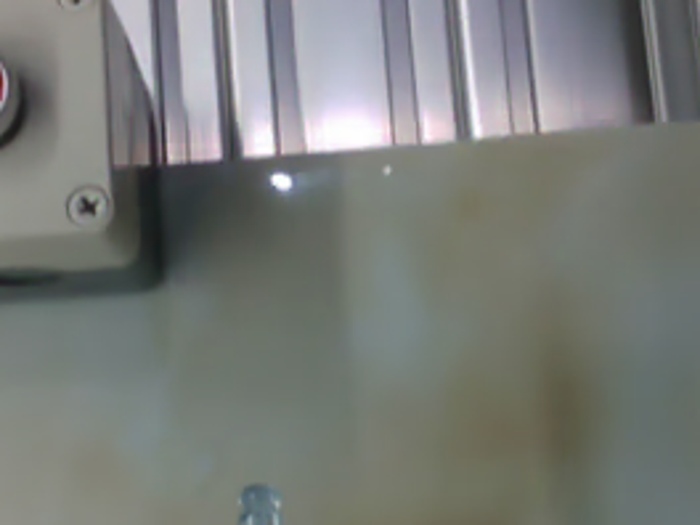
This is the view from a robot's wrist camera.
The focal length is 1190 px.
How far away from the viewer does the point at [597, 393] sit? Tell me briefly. 38.9 cm from the camera.
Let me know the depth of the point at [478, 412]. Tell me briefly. Somewhere near 38.8 cm.
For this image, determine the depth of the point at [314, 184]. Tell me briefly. Estimated at 40.4 cm.
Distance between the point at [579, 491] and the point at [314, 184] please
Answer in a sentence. They're about 13.3 cm apart.
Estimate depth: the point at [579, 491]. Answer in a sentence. Its depth is about 38.3 cm.
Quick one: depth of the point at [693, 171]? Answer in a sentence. I'd estimate 40.4 cm.
